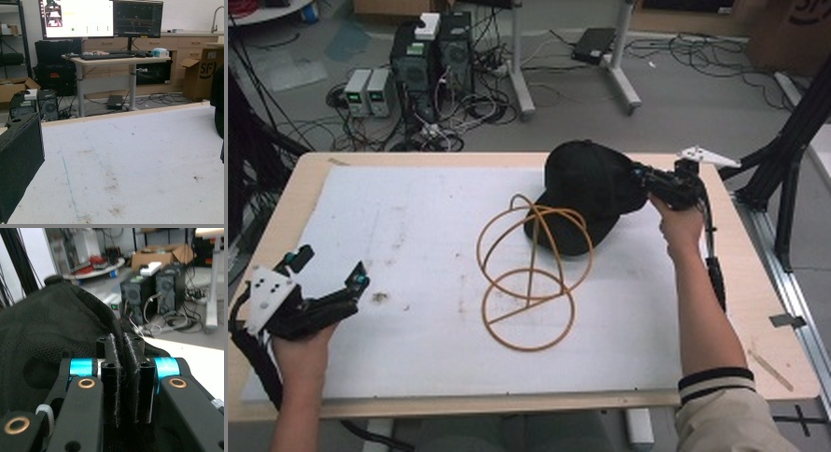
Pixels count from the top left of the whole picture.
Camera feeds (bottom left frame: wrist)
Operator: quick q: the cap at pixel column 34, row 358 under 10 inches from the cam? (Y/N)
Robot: Y.
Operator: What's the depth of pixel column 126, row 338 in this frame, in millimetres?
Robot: Looks like 109 millimetres.
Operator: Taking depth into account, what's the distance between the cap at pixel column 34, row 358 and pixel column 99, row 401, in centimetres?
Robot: About 7.4 centimetres, straight-line.
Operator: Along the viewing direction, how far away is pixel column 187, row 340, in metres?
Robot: 1.419 metres, roughly.
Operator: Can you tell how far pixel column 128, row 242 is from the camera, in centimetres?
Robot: It's roughly 318.4 centimetres from the lens.
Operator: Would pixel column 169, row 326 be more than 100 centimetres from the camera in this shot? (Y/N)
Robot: Y.
